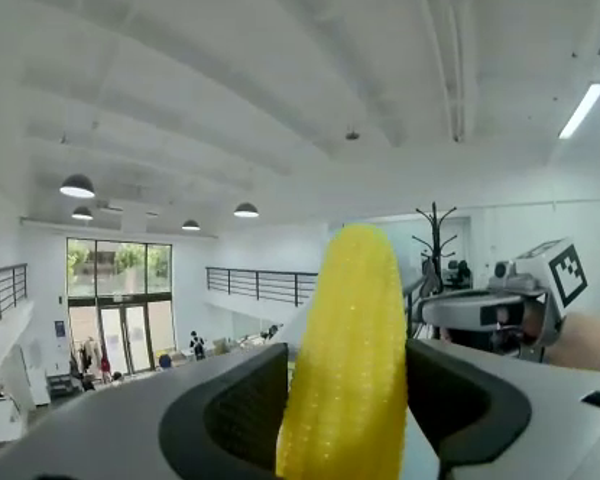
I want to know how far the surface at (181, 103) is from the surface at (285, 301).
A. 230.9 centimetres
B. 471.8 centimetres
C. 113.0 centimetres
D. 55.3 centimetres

B.

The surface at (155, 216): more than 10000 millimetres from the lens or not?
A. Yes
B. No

B.

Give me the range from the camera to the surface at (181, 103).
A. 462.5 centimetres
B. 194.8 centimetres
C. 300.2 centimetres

C.

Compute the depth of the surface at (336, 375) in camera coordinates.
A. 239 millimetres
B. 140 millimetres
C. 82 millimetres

C.

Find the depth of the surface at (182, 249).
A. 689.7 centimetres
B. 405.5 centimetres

A.

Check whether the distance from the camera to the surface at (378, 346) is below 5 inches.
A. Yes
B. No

A.

